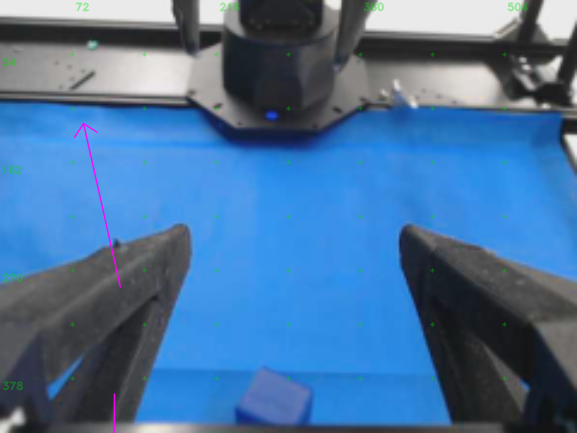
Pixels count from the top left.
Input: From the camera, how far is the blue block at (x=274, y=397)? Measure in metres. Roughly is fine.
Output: 0.38
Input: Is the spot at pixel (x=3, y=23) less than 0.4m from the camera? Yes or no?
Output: No.
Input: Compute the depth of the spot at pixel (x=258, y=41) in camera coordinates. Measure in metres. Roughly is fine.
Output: 0.61
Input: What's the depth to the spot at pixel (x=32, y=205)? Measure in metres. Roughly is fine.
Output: 0.58
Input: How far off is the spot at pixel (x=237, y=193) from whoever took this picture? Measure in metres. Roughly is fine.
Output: 0.60
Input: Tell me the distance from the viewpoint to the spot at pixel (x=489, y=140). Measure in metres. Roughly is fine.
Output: 0.66
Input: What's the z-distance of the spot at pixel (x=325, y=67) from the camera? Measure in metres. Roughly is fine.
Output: 0.65
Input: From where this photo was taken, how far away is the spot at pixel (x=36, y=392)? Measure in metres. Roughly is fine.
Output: 0.09
